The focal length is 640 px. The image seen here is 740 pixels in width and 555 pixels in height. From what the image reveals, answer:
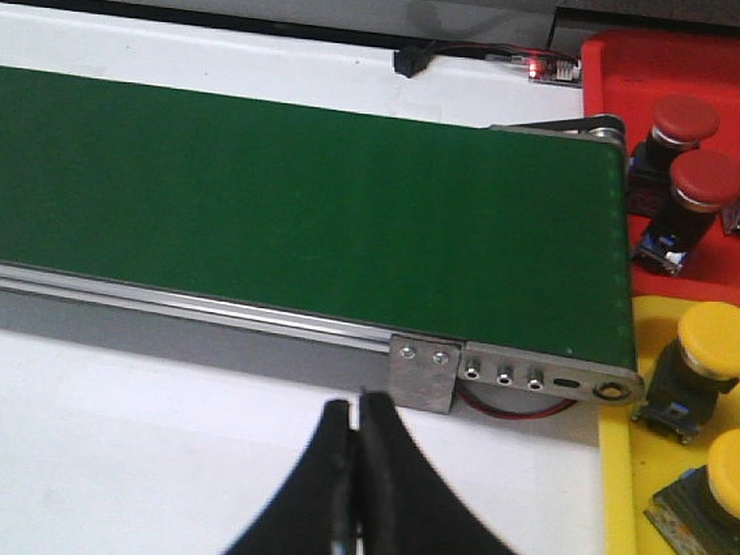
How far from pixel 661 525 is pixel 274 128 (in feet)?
0.95

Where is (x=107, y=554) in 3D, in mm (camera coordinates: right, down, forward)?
(-124, 131, 306)

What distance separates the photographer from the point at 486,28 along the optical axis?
1.734ft

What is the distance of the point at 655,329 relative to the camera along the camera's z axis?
0.36 meters

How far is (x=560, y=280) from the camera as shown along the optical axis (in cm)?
31.7

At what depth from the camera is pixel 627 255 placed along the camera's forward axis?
33.0 centimetres

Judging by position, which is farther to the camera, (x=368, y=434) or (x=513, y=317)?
(x=513, y=317)

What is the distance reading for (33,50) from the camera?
548 millimetres

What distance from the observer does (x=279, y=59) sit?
54.2 cm

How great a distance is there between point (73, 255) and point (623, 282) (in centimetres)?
27.4

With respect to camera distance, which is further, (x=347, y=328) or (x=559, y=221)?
(x=559, y=221)

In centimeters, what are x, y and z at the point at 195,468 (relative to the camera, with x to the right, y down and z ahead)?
(-9.0, 9.8, 33.1)

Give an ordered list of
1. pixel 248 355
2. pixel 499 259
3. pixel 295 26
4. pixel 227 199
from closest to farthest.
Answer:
pixel 499 259
pixel 227 199
pixel 248 355
pixel 295 26

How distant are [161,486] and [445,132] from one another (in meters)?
0.25

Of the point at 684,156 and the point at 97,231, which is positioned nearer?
the point at 97,231

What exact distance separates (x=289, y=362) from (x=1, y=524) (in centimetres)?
16.1

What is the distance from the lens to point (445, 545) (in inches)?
2.74

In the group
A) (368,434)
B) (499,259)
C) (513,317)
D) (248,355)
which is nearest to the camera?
(368,434)

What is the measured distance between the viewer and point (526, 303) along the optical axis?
0.31 m

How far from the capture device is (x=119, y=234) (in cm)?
33.3

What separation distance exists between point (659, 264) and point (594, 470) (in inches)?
5.38

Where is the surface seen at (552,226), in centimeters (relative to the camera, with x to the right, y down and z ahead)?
(9.5, -2.7, 33.8)

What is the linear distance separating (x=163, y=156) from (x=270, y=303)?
0.409 feet
